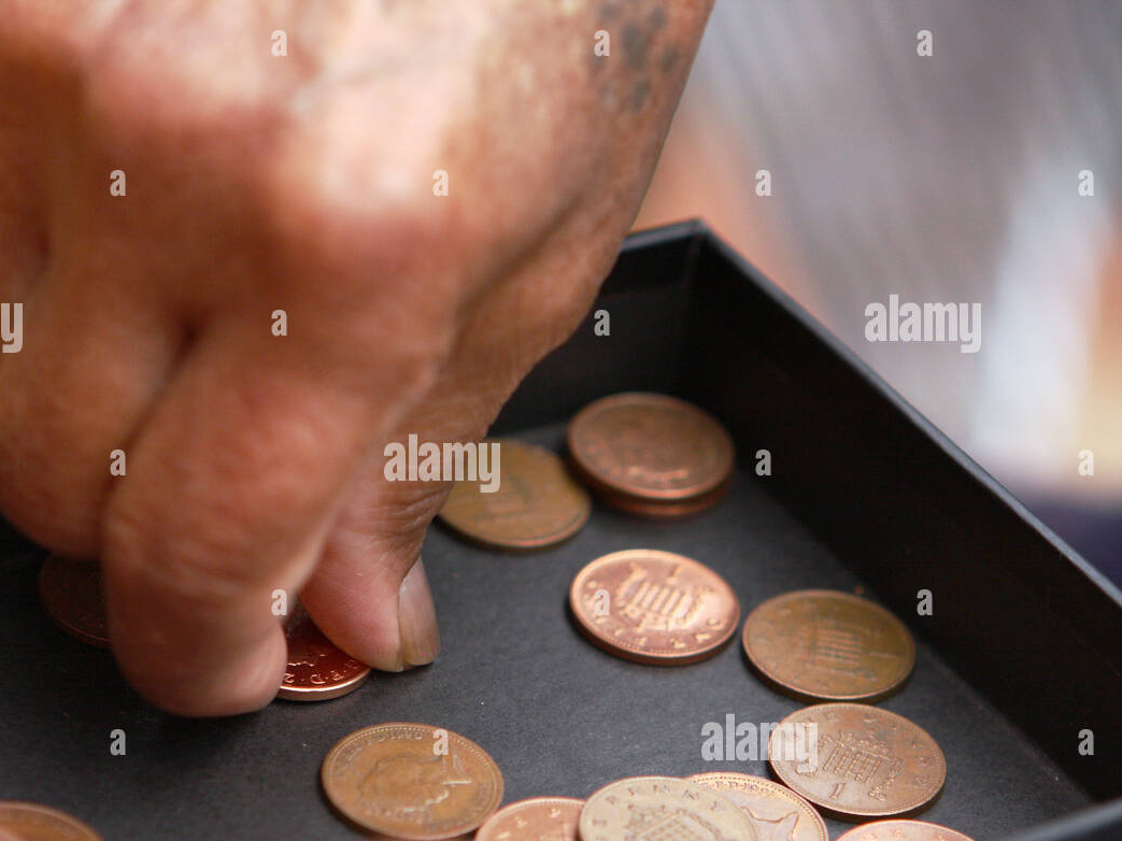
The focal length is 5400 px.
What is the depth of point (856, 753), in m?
0.608
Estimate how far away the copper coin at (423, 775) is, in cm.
59.6
